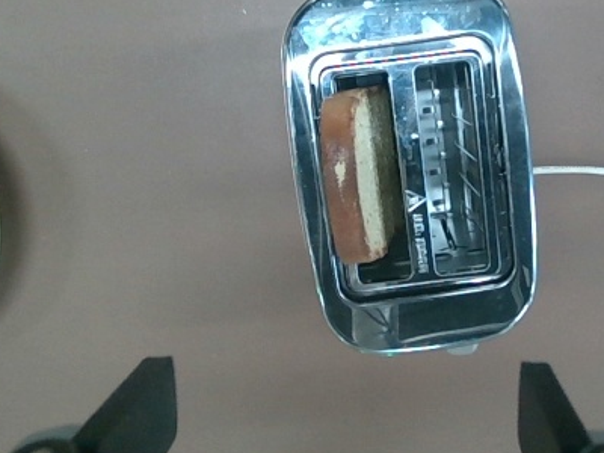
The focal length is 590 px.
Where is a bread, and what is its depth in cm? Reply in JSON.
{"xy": [360, 156], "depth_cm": 33.5}
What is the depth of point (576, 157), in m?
0.568
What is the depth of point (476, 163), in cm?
38.8
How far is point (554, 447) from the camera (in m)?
0.116
